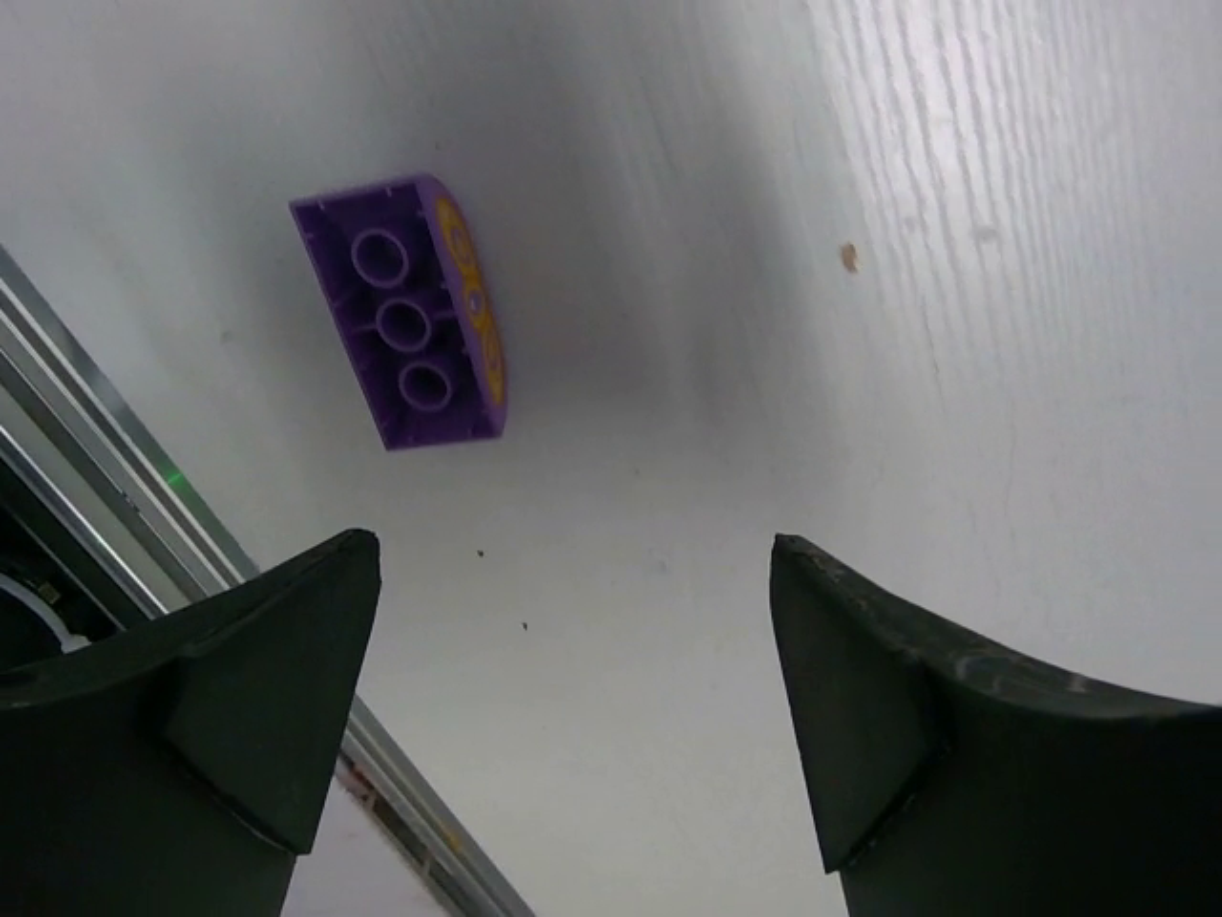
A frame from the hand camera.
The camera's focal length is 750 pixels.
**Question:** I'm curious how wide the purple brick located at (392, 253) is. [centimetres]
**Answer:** 4

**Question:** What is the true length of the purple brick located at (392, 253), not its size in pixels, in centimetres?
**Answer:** 6

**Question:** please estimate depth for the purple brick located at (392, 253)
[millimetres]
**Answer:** 170

